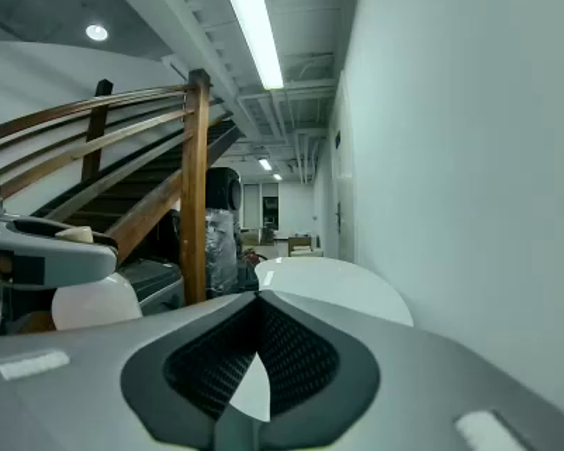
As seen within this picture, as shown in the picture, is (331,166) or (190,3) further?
(331,166)

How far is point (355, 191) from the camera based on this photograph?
1383mm

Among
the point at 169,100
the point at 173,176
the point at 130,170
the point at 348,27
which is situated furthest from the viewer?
the point at 169,100

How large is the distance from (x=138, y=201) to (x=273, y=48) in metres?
1.390

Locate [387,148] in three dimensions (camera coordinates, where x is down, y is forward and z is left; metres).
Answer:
(-0.308, 0.815, -0.445)

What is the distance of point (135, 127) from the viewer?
87.8 centimetres

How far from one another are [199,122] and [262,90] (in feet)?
2.934

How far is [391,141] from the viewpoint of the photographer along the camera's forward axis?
2.498 feet

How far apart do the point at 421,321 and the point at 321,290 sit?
376 millimetres

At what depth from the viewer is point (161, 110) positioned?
2.609 m

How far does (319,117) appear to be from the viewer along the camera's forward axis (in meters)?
2.610

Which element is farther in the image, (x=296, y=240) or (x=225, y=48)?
(x=296, y=240)

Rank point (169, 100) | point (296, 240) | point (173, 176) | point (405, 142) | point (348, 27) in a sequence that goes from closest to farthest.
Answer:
point (405, 142) < point (348, 27) < point (173, 176) < point (169, 100) < point (296, 240)

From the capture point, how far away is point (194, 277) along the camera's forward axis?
1.541 m

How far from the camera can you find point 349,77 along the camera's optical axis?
121.3 centimetres

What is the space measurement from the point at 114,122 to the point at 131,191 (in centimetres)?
142.7

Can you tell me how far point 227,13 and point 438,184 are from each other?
1.709 metres

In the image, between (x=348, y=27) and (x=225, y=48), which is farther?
(x=225, y=48)

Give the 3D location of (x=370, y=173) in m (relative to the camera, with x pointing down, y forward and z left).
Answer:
(-0.263, 1.075, -0.471)

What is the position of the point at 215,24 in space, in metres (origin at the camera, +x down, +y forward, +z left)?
(-1.513, 1.141, 0.473)

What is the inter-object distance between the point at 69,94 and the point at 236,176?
91.93 inches

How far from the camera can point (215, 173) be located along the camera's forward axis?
8.897ft

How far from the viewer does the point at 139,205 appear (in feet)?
3.610
